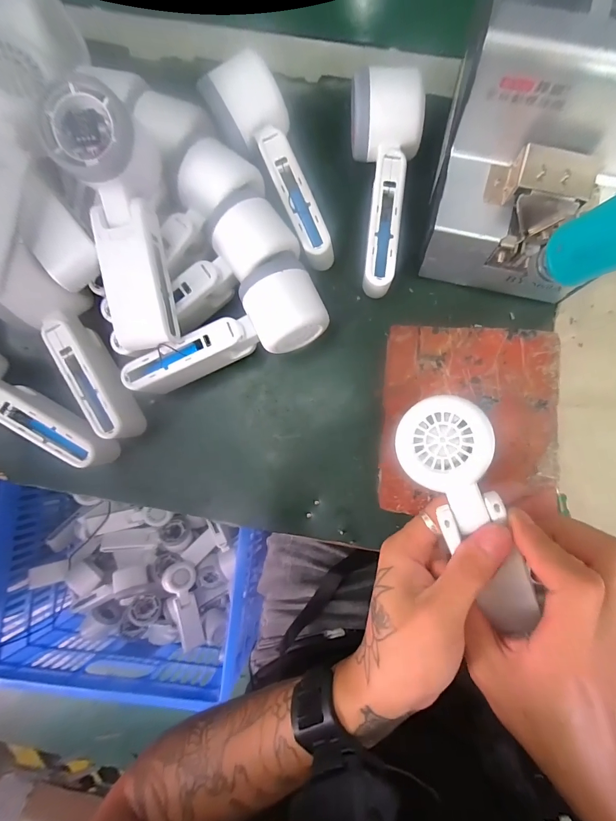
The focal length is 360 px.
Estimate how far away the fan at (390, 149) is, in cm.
28.9
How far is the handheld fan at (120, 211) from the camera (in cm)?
26.6
